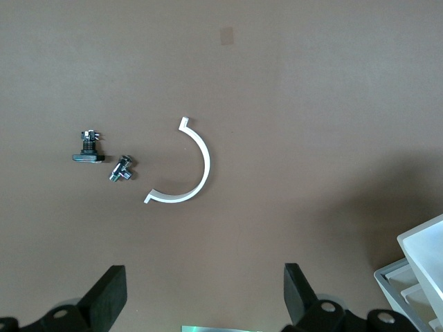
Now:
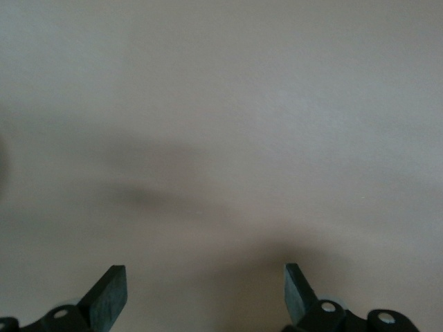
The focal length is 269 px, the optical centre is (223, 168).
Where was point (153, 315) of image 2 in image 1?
[323, 233]
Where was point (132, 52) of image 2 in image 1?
[280, 66]
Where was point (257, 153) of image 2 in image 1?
[375, 107]
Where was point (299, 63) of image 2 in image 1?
[393, 38]
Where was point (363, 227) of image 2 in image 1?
out of view
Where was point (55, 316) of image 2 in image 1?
on the gripper
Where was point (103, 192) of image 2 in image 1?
[278, 159]
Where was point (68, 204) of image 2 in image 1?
[257, 173]
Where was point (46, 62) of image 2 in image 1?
[229, 88]
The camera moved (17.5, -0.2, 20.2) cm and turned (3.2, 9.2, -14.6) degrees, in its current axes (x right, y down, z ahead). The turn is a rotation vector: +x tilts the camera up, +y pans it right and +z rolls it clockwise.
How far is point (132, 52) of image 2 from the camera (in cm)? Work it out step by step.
Same point in image 1: (280, 66)
Lens distortion: small
Corrected for the turn = (280, 66) rotated by (-3.2, -9.2, 14.6) degrees = (257, 97)
Disparity in x = 257 - 132 = 125 px
Pixels from centre = 257 - 223 = 34 px
Depth = (focal length * move right - pixels from centre * move ahead) / disparity = (269 * 17.5 - 34 * 20.2) / 125 = (4707.5 - 686.8) / 125 = 4020.7 / 125 = 32.2 cm
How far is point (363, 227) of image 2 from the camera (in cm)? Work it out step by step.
Same point in image 1: out of view, so can't triangulate
Depth ≈ 36.5 cm
